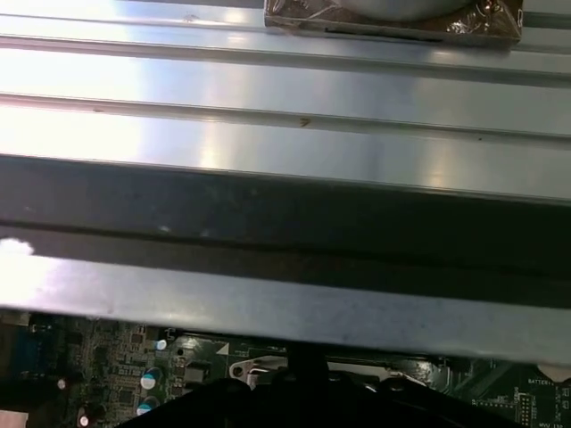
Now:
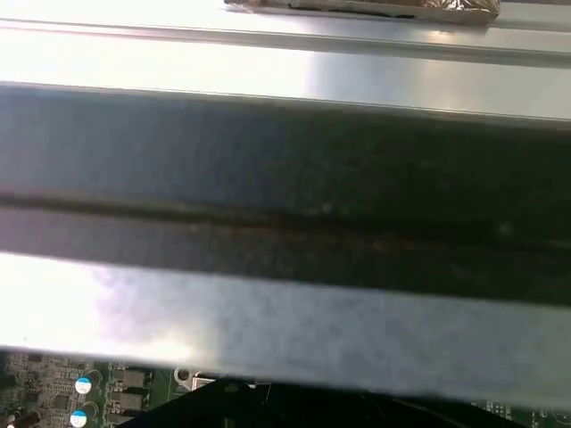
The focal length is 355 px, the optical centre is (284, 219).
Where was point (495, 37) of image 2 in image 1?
[516, 59]
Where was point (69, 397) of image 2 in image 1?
[132, 392]
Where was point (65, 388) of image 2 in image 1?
[129, 384]
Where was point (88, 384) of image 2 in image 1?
[153, 380]
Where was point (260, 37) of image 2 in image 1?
[298, 58]
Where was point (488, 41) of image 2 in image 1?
[509, 63]
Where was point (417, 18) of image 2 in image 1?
[444, 41]
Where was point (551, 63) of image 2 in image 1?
[568, 84]
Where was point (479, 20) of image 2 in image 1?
[501, 44]
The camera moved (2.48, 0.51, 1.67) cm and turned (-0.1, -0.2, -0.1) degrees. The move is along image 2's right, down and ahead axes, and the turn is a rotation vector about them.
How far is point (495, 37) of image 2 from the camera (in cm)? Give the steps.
In image 1: (516, 59)
Lens distortion: small
With the camera's turn undone = (516, 59) rotated by (0.1, 0.2, 0.1) degrees = (518, 58)
Parallax in x = 518 - 495 = 23 px
Pixels from centre = 518 - 284 = 234 px
Depth = (focal length · move right - pixels from centre · move ahead) / parallax = (355 · 2.48 - 234 · 1.67) / 23 = (880.4 - 390.78) / 23 = 489.62 / 23 = 21.3 cm
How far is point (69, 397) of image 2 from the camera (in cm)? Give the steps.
In image 1: (132, 392)
Lens distortion: small
With the camera's turn undone = (132, 392) rotated by (0.1, 0.2, 0.1) degrees = (133, 391)
Parallax in x = 133 - 69 = 64 px
Pixels from centre = 133 - 284 = -151 px
Depth = (focal length · move right - pixels from centre · move ahead) / parallax = (355 · 2.48 - (-151) · 1.67) / 64 = (880.4 - (-252.17)) / 64 = 1132.57 / 64 = 17.7 cm
